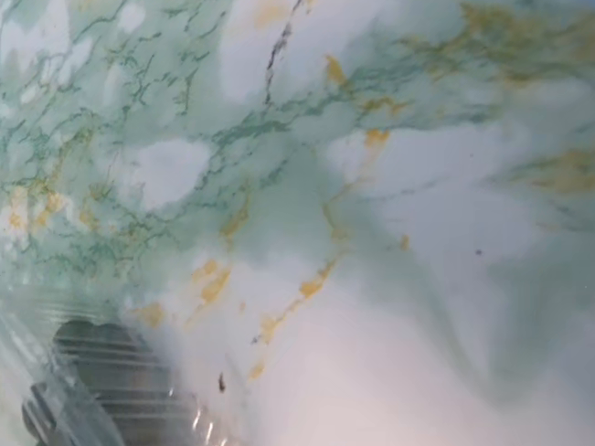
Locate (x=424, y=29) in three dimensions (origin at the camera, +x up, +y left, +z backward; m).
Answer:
(0.044, -0.029, -0.153)

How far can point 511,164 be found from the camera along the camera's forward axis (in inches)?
5.50

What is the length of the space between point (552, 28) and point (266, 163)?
0.253ft

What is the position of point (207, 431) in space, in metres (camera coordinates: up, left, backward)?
(-0.057, 0.028, -0.188)

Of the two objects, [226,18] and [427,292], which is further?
[226,18]

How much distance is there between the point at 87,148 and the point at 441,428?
166 millimetres

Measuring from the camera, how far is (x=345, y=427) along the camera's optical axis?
0.160 m

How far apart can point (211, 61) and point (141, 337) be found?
0.091 metres

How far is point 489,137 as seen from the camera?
0.467 feet

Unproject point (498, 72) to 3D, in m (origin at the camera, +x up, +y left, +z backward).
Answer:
(0.031, -0.041, -0.142)

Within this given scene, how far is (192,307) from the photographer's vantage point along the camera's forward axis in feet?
0.641

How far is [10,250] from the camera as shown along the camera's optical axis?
0.919ft

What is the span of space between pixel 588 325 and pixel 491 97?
0.045 meters

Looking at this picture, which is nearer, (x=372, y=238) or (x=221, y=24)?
(x=372, y=238)

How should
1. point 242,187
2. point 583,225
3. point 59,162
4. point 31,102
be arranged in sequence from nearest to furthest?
point 583,225 < point 242,187 < point 59,162 < point 31,102

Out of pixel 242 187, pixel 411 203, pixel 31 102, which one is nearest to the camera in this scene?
pixel 411 203

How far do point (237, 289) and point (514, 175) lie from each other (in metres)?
0.081

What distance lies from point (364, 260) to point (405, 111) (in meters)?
0.035

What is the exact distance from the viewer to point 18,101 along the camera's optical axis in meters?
0.289

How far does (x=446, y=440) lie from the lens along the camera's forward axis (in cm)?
14.5

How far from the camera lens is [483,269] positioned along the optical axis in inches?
5.60

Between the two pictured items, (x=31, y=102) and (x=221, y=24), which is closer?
(x=221, y=24)

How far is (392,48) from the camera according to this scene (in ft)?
0.517
